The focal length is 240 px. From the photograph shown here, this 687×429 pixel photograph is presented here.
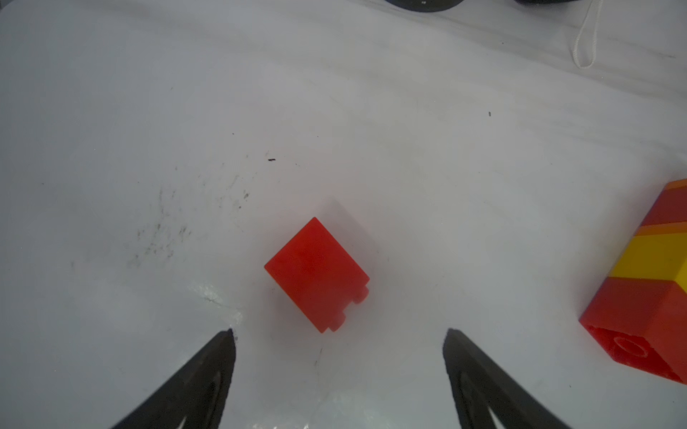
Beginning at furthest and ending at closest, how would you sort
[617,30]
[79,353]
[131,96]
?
[617,30] → [131,96] → [79,353]

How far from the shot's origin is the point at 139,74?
0.148m

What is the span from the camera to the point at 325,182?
0.492ft

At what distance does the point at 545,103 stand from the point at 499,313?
15.1 centimetres

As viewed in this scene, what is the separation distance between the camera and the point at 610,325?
13.9 centimetres

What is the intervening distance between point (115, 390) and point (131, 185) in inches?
3.87

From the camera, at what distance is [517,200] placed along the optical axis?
0.539ft

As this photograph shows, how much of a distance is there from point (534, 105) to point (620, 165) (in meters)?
0.077

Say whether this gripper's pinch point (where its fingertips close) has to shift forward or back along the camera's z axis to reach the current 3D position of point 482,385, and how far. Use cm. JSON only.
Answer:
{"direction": "back", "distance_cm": 2.3}

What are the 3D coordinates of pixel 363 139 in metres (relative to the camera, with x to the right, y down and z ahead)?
(0.015, -0.043, 0.158)

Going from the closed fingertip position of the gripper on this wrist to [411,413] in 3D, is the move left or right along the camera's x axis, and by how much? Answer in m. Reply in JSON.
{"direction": "right", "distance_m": 0.039}

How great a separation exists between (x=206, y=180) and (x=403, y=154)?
123mm

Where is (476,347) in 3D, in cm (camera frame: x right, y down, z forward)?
(4.6, 4.4, 8.2)

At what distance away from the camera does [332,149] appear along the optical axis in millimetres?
154

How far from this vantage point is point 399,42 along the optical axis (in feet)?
0.577

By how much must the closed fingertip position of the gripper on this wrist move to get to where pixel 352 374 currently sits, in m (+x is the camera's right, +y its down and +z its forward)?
(0.007, 0.035, 0.037)

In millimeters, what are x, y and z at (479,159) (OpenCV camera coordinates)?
(96, -32, 167)

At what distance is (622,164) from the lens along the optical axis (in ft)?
0.593

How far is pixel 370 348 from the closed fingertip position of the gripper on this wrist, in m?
0.050

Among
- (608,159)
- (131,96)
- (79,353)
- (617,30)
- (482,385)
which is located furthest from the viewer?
(617,30)

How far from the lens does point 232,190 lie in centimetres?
14.2

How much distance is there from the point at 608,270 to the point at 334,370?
0.629 feet

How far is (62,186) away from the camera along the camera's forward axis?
0.131 meters

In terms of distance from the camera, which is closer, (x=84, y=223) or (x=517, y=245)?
(x=84, y=223)

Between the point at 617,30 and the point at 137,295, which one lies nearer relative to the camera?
the point at 137,295

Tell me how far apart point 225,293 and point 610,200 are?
10.45 inches

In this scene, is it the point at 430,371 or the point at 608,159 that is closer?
the point at 430,371
